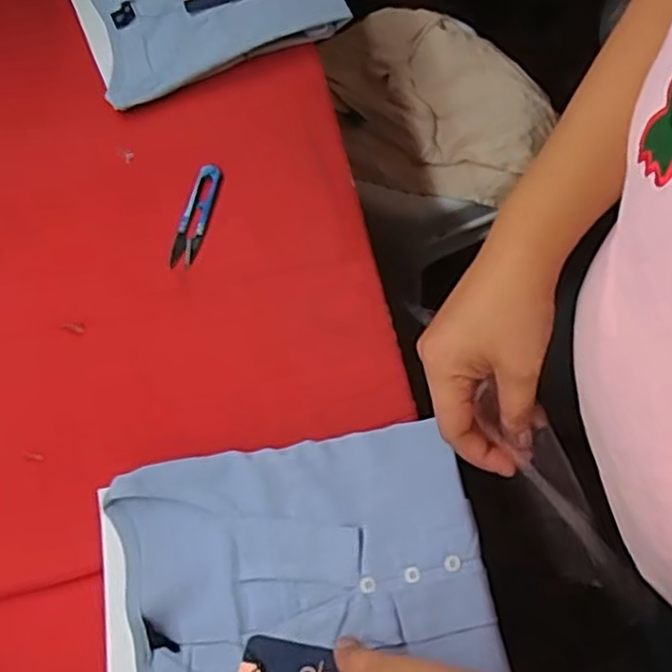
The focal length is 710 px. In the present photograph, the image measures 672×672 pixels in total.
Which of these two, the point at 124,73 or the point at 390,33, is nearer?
the point at 124,73

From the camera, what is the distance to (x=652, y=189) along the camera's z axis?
25.9cm

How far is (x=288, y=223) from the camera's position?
0.639m

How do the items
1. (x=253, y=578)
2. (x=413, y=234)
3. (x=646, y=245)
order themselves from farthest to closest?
1. (x=413, y=234)
2. (x=253, y=578)
3. (x=646, y=245)

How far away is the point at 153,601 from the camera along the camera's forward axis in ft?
1.666

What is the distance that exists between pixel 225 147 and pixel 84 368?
0.231m

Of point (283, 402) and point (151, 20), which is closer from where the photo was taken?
point (283, 402)

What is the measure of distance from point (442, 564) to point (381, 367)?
0.532 feet

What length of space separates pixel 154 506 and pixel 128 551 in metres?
0.033

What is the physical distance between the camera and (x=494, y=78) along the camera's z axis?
0.890 meters

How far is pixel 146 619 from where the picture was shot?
0.505 metres

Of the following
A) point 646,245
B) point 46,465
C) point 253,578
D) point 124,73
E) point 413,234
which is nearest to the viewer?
point 646,245

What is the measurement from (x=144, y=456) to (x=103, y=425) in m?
0.043

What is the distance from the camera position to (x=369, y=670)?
42.7 centimetres

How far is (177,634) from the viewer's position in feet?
1.649

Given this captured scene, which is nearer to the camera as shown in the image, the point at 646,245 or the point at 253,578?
the point at 646,245

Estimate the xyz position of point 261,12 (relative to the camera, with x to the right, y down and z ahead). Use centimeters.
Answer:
(-7.4, -32.5, 68.7)

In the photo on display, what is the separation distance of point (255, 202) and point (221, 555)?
0.985 feet

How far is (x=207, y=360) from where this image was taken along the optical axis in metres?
0.608

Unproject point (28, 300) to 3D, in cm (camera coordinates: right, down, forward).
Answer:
(-25.8, -3.3, 62.3)

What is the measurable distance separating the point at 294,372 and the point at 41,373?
20.4 cm

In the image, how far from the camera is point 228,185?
650mm

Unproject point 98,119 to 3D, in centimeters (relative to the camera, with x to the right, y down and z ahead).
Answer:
(-22.8, -21.2, 68.7)
